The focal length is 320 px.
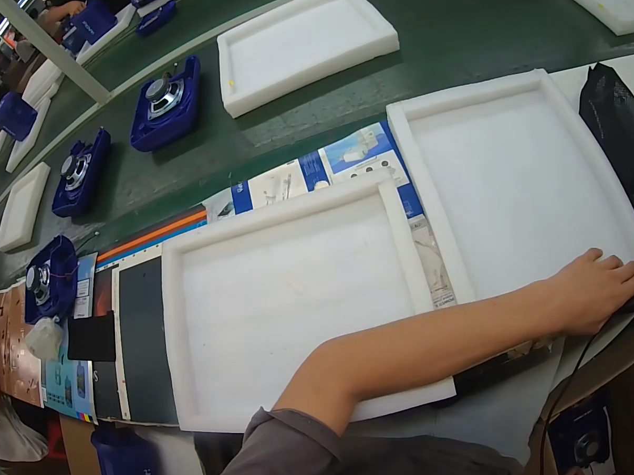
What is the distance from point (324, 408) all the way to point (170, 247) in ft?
1.040

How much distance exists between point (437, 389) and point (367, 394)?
0.252ft

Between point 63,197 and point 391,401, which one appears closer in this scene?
point 391,401

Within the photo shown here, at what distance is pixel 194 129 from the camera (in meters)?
0.604

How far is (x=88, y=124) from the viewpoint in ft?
2.762

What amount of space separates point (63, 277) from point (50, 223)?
1.059ft

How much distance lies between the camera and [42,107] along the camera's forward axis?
1141 millimetres

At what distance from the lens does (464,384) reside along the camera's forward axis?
20.86 inches

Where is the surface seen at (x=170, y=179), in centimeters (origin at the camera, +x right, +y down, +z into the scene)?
(-28.9, -11.1, 58.0)

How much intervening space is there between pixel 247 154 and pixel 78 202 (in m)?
0.514

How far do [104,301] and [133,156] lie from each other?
1.140 ft

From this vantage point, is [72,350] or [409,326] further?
[72,350]

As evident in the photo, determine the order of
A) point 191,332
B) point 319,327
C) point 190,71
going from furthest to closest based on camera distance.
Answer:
point 190,71 → point 191,332 → point 319,327

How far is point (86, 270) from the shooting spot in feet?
1.872

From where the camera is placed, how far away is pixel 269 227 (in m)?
0.434

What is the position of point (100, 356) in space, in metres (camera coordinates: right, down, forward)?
(-0.418, 0.237, 0.488)

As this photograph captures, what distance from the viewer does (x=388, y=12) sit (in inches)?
22.97

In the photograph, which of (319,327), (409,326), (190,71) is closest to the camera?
(409,326)

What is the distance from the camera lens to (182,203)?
53.6 centimetres

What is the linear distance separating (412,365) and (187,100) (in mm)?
643

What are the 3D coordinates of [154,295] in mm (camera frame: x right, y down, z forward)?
(-285, 105, 509)

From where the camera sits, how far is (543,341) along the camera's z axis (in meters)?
0.304

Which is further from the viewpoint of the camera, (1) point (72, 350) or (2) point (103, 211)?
(2) point (103, 211)
